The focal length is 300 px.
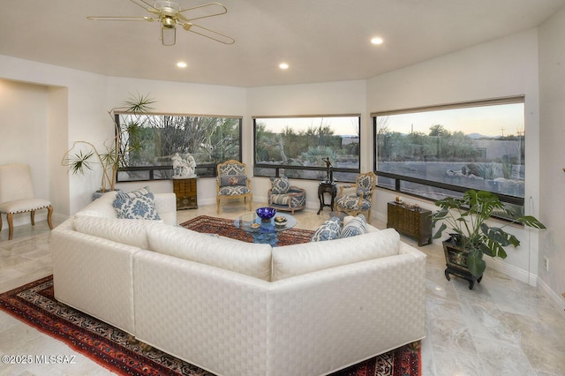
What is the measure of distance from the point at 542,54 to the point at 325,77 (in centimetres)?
334

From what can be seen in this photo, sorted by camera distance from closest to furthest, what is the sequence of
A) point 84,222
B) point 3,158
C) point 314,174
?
point 84,222 < point 3,158 < point 314,174

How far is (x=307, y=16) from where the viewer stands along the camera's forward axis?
118 inches

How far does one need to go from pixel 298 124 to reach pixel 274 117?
1.87 feet

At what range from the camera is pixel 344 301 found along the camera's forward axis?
5.75 feet

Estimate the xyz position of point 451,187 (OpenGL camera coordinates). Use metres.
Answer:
(2.38, 0.01, -4.25)

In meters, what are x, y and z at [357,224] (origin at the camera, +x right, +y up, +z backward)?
(0.57, -0.28, -2.29)

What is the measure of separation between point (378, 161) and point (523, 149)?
266 cm

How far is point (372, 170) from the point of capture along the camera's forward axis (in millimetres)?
5953

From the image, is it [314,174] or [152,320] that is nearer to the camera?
[152,320]

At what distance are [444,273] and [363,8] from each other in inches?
113

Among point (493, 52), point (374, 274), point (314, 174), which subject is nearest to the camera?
point (374, 274)

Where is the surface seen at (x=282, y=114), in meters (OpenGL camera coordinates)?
(0.01, 1.63, -6.68)

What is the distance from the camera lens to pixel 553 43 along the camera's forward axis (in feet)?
9.14

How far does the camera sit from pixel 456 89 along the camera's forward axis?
3973mm

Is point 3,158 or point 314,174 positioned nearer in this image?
point 3,158

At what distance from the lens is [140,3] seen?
279cm

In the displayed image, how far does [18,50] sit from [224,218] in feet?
12.5

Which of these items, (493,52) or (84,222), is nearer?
(84,222)

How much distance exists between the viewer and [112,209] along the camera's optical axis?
3.28 meters

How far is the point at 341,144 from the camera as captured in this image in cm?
636

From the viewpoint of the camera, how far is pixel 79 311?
252 cm

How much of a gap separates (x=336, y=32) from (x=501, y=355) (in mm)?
3300
